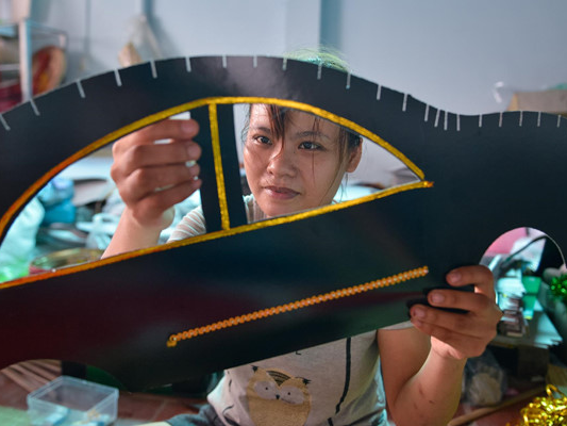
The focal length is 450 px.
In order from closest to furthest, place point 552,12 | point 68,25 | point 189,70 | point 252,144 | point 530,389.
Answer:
point 189,70, point 252,144, point 530,389, point 552,12, point 68,25

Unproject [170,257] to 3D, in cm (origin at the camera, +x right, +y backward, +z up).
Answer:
(-11, -45, -4)

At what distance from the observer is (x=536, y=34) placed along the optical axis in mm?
2404

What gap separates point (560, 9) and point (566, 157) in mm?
2342

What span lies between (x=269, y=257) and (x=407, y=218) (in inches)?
6.2

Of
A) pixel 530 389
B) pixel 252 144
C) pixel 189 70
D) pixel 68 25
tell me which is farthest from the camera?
pixel 68 25

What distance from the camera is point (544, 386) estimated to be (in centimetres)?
140

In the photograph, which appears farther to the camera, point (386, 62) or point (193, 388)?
point (386, 62)

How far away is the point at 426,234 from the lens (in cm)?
51

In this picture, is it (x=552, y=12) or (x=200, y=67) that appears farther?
(x=552, y=12)

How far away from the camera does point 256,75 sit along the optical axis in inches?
16.7

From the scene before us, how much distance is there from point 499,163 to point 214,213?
32 cm

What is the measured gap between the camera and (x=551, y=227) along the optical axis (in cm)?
54

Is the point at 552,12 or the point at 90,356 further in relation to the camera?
the point at 552,12

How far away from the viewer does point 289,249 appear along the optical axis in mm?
480

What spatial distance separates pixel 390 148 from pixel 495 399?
1.26m

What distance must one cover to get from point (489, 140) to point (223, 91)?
29 centimetres

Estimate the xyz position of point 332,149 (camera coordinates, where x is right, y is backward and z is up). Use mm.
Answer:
(57, -523, 74)

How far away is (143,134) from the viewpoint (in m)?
0.42

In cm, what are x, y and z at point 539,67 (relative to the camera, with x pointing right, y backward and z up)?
(136, -242, 77)

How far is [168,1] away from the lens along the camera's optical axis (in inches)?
117

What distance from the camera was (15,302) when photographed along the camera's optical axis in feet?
1.41

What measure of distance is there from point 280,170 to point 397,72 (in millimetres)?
2297
